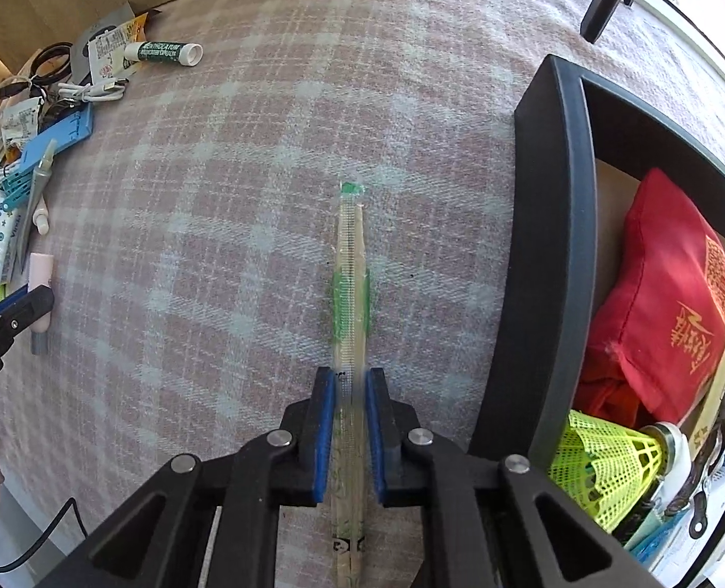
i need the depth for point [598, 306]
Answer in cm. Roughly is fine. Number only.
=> 12
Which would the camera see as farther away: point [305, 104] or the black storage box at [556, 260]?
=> point [305, 104]
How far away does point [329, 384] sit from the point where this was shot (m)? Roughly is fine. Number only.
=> 0.11
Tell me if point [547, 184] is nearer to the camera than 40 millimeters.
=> No.
